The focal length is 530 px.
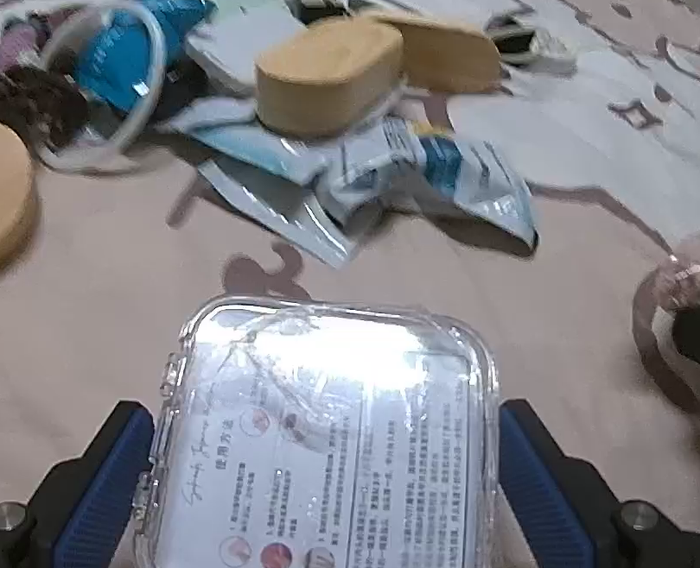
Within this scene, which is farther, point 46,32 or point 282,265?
point 46,32

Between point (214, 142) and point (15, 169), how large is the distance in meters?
0.081

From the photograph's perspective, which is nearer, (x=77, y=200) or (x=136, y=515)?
(x=136, y=515)

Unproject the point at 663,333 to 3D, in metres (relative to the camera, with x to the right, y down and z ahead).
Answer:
(0.124, 0.020, 0.184)

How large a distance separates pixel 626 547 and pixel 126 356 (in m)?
0.142

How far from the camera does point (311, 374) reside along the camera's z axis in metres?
0.119

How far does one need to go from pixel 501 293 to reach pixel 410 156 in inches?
2.44

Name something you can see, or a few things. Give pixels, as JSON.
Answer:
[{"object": "clear square plastic case", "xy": [327, 464]}]

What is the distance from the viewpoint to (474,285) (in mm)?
189

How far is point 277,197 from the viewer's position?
200mm

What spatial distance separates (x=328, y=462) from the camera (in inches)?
4.27

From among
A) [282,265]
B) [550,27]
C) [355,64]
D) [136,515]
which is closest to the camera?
[136,515]

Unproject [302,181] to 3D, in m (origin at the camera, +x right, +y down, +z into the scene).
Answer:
(-0.017, -0.037, 0.192)

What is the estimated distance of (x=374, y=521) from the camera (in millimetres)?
102

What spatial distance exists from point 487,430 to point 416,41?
0.703ft

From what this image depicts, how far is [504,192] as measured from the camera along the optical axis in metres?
0.202

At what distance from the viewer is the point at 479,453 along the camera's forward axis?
111mm

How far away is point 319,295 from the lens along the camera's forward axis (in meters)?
0.176
